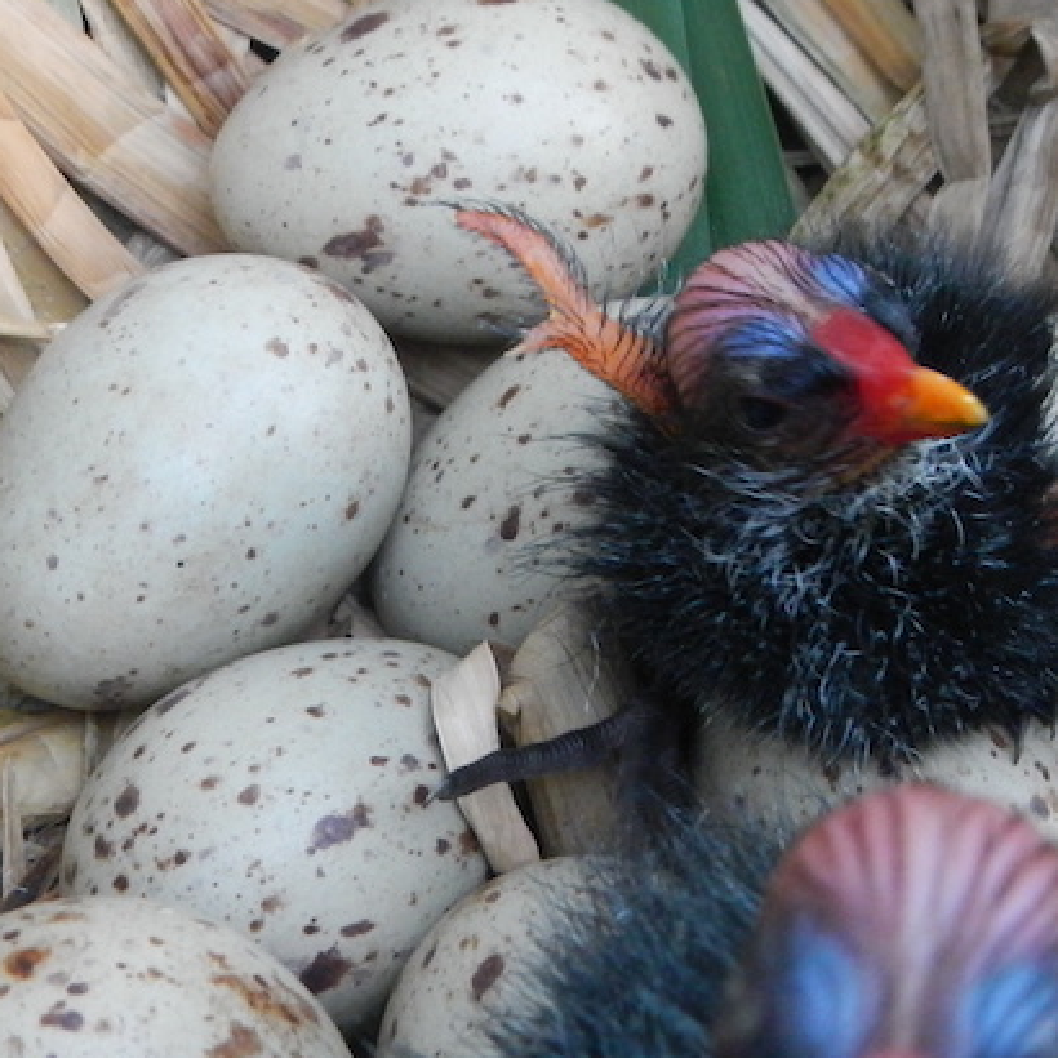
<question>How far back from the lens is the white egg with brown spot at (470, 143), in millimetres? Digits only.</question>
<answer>276</answer>
